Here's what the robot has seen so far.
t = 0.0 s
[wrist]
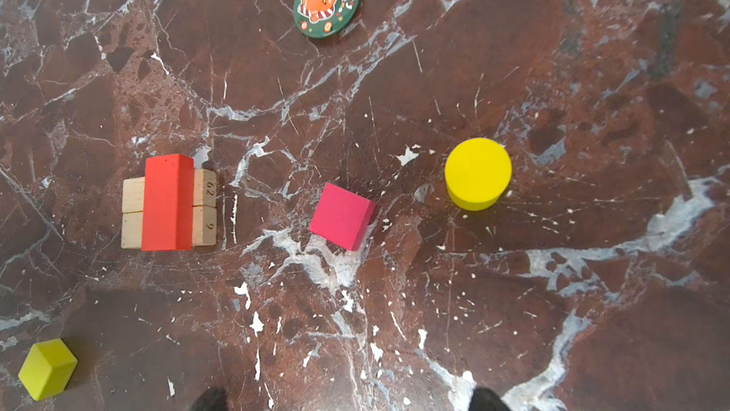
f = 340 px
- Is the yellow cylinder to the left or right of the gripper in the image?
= right
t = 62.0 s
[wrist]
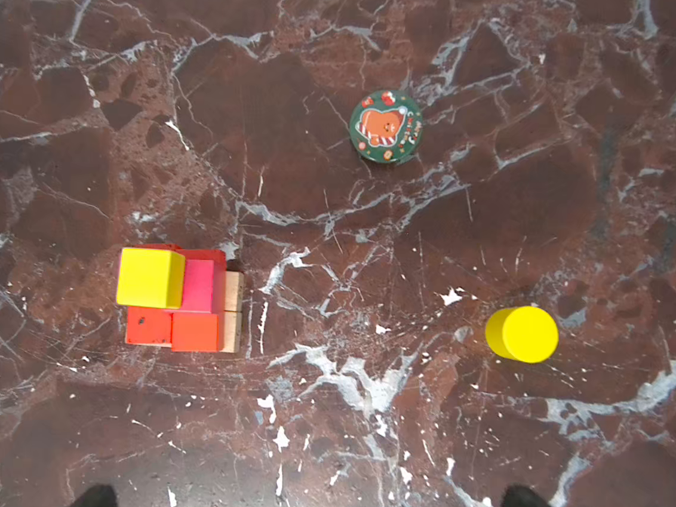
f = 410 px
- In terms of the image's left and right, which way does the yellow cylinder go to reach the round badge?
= left
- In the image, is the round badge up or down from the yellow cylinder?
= up
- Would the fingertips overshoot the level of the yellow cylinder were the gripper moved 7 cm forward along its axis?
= no
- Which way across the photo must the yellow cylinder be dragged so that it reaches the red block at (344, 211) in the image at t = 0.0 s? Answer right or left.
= left
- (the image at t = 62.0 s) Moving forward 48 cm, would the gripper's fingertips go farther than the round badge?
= yes
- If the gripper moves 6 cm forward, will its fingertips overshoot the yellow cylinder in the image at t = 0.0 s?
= no
